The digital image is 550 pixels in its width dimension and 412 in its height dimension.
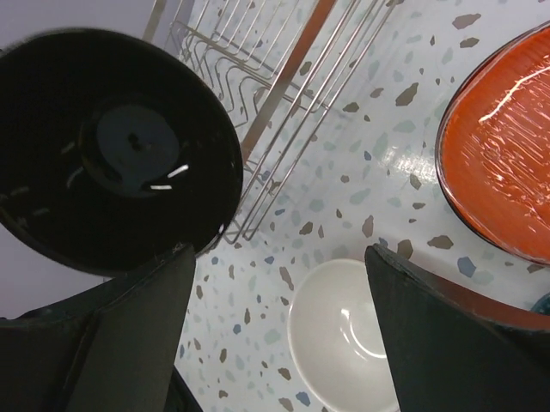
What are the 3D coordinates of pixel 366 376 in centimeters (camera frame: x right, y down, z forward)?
(7.3, 14.2, 28.8)

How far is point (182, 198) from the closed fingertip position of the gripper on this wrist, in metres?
0.06

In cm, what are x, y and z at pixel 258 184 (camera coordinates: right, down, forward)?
(-3.0, -3.3, 42.9)

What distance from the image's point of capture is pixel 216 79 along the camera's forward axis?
0.52 metres

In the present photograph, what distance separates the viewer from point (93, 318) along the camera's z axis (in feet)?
0.23

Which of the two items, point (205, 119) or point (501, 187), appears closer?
point (205, 119)

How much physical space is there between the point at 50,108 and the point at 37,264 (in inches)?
25.02

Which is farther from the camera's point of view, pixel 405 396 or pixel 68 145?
pixel 68 145

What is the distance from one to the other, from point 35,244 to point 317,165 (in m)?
0.27

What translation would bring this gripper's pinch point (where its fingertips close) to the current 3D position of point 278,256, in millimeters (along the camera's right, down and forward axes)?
(-2, 34, 240)

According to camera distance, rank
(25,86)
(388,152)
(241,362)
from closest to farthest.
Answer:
(25,86), (388,152), (241,362)

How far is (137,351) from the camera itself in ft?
0.30

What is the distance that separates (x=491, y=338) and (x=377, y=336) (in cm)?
25.6

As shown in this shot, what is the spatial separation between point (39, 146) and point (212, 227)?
0.277 feet

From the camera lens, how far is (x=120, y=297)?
0.283 ft

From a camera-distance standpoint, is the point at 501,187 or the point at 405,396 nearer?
the point at 405,396

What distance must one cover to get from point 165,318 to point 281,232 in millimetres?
282

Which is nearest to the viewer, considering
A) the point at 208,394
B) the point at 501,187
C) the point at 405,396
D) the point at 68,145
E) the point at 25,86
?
the point at 405,396

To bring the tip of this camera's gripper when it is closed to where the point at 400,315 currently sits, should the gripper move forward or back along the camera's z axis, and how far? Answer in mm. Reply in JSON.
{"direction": "back", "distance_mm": 45}

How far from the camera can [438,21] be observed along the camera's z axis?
0.951 ft

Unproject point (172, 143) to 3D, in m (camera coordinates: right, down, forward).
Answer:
(-0.056, -0.035, 0.173)

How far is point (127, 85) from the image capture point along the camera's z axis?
149 mm

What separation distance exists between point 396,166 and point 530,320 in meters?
0.25

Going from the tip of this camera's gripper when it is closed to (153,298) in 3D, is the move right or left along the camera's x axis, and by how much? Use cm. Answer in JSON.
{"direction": "left", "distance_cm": 3.7}

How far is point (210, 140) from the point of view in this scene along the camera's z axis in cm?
15.7

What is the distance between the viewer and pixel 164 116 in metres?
0.17

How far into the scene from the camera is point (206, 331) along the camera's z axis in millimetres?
469
